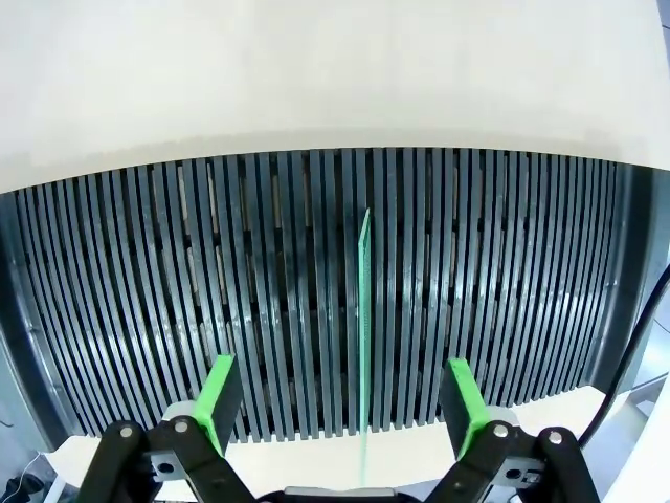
Is point (468, 398) nearer the camera than point (476, 172), or is it the reverse? Answer in JSON.
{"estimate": "point (468, 398)"}
How far does point (50, 182) lie from the point of view of this shot? (Unit: meters) Answer in JSON.
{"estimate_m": 0.163}
In this photo, does point (252, 250) lie less than 0.41m from the point the shot was taken from? Answer in JSON.
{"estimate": true}
Measure the straight-line distance from point (476, 172) to point (50, 182). (Unit: meters) Answer in JSON.
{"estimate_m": 0.236}
